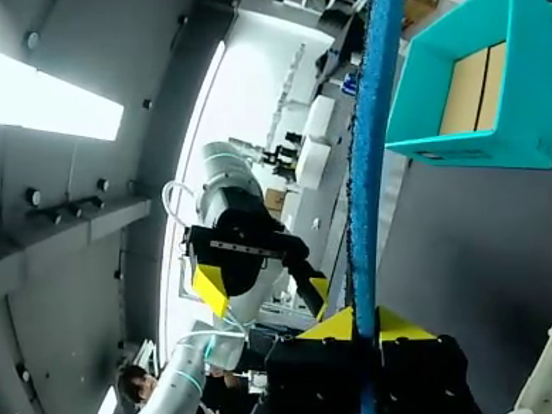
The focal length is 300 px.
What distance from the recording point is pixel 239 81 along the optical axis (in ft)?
15.040

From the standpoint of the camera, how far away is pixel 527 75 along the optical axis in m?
0.261

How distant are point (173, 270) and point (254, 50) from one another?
12.762 ft

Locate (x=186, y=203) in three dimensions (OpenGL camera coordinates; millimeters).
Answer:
(-1518, 50, -4860)

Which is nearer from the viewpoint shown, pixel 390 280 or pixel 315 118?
pixel 390 280

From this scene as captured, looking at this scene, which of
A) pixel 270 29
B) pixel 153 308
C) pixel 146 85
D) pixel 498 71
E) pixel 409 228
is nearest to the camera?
pixel 498 71

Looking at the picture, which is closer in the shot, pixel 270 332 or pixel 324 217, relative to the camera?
pixel 324 217

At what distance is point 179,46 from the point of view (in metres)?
4.391

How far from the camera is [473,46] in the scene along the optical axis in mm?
493

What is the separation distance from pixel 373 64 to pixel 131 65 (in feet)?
14.526

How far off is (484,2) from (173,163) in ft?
15.884

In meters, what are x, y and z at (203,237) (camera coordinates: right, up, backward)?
(-0.071, -0.029, -0.283)

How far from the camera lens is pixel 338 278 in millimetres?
1214

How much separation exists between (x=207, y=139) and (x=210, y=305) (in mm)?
4788

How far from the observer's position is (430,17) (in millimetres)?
2565

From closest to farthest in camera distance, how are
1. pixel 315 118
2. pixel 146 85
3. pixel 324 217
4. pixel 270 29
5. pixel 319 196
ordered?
pixel 324 217 → pixel 319 196 → pixel 315 118 → pixel 146 85 → pixel 270 29

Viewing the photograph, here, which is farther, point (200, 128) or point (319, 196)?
point (200, 128)

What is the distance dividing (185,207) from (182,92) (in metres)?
1.858

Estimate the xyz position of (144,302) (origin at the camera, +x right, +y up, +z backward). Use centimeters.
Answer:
(-256.8, -171.1, -499.4)

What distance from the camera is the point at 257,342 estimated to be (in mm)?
2239

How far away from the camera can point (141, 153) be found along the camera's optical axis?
183.90 inches

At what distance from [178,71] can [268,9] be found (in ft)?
5.965

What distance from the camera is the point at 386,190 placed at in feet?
2.900
